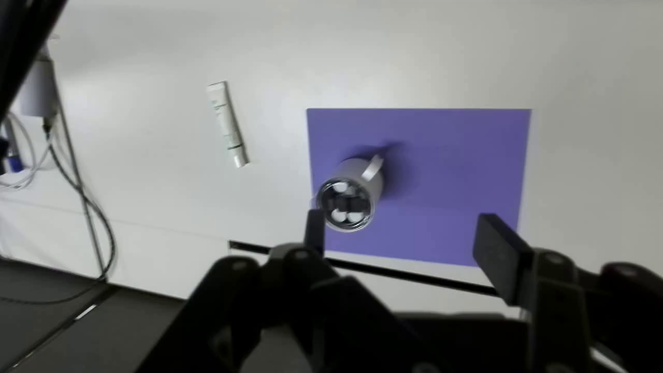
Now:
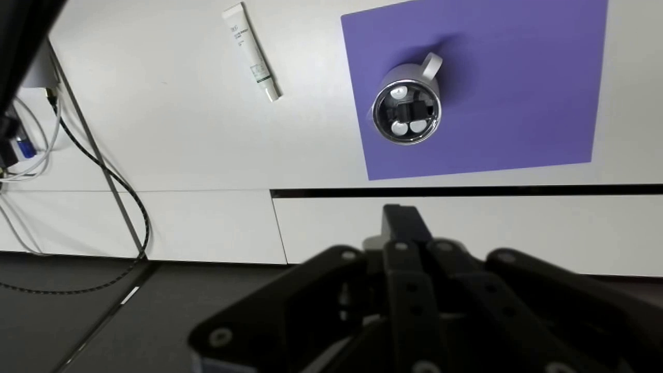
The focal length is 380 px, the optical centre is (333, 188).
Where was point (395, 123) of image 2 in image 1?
[335, 211]
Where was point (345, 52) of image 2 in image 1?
[307, 138]
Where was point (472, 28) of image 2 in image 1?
[415, 139]
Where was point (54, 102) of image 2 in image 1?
[47, 130]
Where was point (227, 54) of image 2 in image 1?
[206, 119]
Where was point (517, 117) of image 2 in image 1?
[447, 219]
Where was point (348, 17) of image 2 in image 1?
[313, 111]
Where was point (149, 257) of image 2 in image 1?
[109, 280]
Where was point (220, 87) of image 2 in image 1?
[197, 145]
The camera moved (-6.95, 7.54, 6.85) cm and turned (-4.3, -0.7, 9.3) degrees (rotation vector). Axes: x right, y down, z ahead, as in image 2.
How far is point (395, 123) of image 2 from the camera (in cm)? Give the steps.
Match in image 1: (335, 211)
Lens distortion: small
With the camera's turn undone = (335, 211) rotated by (4.3, 0.7, -9.3) degrees = (341, 182)
Disparity in y = 182 - 123 = 59 px
Pixels from centre = 182 - 188 = -6 px
Depth = (focal length * move down - pixels from centre * move ahead) / disparity = (380 * 7.54 - (-6) * 6.85) / 59 = (2865.2 - (-41.1)) / 59 = 2906.3 / 59 = 49.3 cm
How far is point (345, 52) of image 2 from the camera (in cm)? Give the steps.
Match in image 1: (307, 138)
Lens distortion: small
With the camera's turn undone = (307, 138) rotated by (4.3, 0.7, -9.3) degrees = (301, 113)
Disparity in y = 113 - 52 = 61 px
Pixels from centre = 113 - 188 = -75 px
Depth = (focal length * move down - pixels from centre * move ahead) / disparity = (380 * 7.54 - (-75) * 6.85) / 61 = (2865.2 - (-513.75)) / 61 = 3378.95 / 61 = 55.4 cm
